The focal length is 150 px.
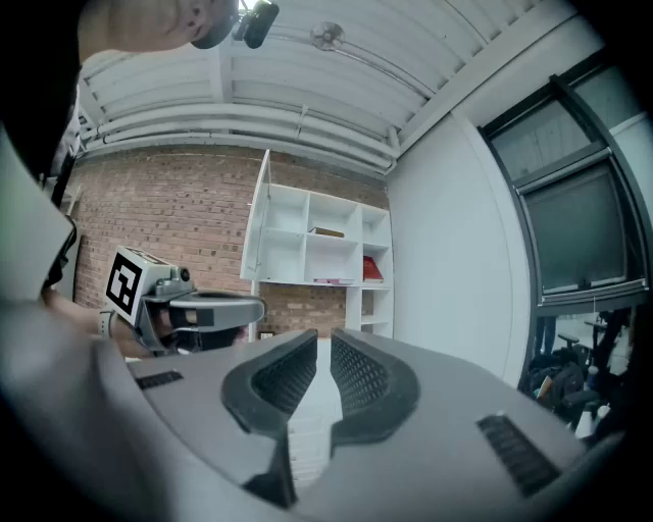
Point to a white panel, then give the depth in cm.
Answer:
[256,215], 66.4 cm

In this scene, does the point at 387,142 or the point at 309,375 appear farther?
the point at 387,142

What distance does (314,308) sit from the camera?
1.21 m

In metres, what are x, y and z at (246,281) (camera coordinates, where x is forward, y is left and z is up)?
(1.070, 0.609, -0.197)

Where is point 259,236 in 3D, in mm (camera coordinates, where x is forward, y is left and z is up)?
(802, 373, 108)

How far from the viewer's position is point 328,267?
48.70 inches

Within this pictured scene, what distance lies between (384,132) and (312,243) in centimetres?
150.5

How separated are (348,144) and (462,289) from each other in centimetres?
153.1

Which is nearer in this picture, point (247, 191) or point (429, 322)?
point (429, 322)

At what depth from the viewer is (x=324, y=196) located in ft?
3.52

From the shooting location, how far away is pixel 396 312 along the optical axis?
1390 millimetres

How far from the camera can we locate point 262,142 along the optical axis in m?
1.25

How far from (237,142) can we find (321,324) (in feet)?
6.17

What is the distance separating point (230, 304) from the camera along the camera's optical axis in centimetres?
14.5

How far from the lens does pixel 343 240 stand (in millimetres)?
1072

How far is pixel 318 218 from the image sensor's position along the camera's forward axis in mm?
1287

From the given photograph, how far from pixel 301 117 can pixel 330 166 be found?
607 millimetres

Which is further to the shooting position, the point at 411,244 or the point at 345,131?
the point at 411,244
